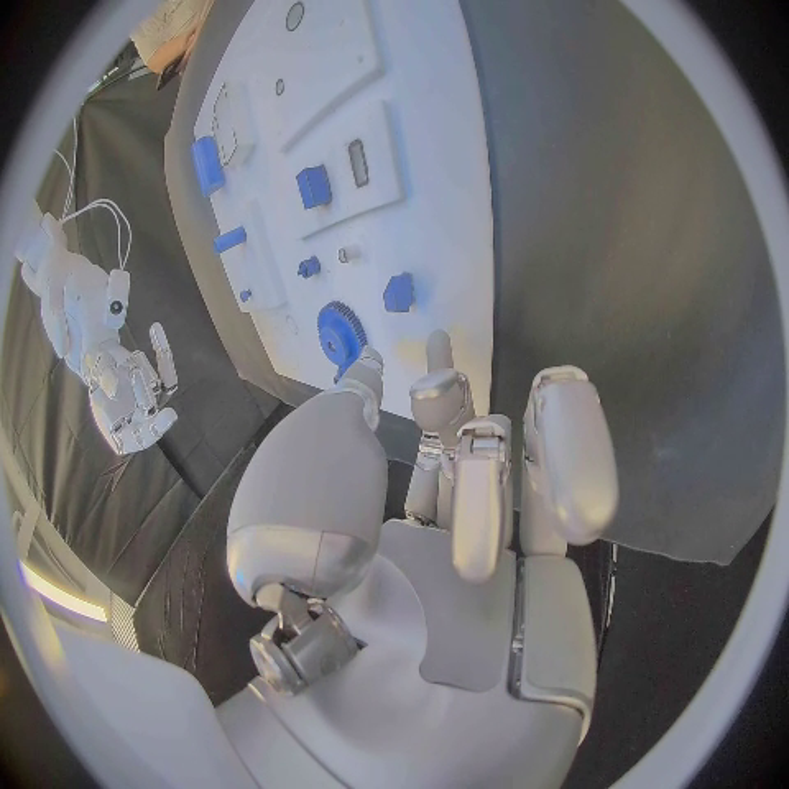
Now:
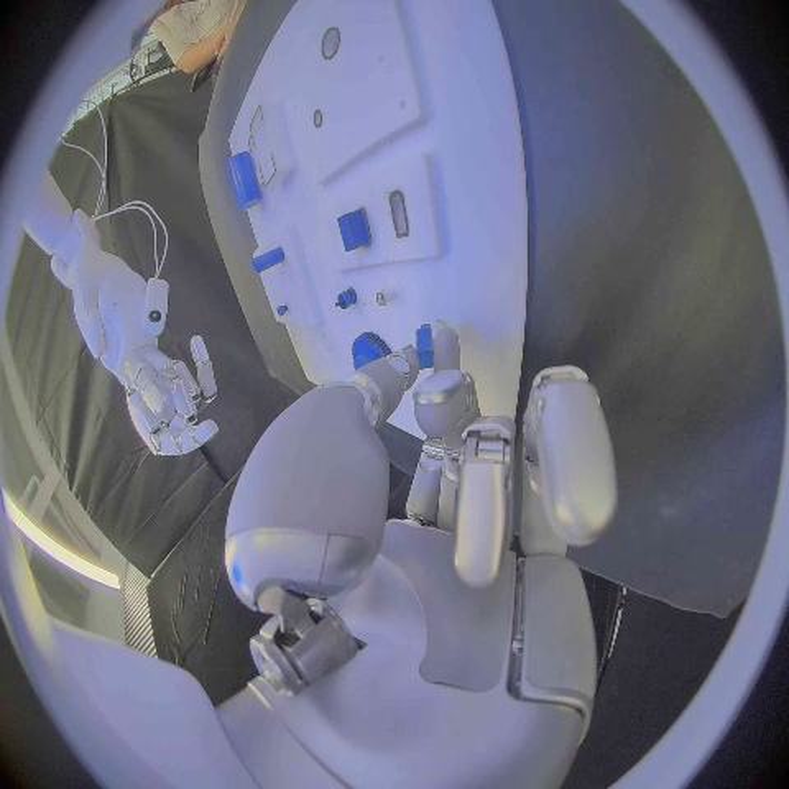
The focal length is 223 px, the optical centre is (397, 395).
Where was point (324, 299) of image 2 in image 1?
[286, 274]
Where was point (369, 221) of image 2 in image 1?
[329, 178]
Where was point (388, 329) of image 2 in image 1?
[354, 294]
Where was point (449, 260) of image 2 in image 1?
[411, 203]
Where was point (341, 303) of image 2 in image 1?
[303, 271]
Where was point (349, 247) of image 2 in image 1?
[308, 205]
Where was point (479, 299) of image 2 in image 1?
[444, 240]
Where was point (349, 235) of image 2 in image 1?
[308, 192]
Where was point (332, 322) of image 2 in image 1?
[296, 298]
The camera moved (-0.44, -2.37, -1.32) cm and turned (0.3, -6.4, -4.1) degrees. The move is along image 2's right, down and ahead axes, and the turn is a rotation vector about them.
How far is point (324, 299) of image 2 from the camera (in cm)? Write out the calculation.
Match in image 1: (286, 274)
Lens distortion: too large to triangulate
Estimated depth ≈ 24.8 cm
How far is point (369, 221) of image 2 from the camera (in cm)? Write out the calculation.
Match in image 1: (329, 178)
Lens distortion: too large to triangulate
Estimated depth ≈ 14.4 cm
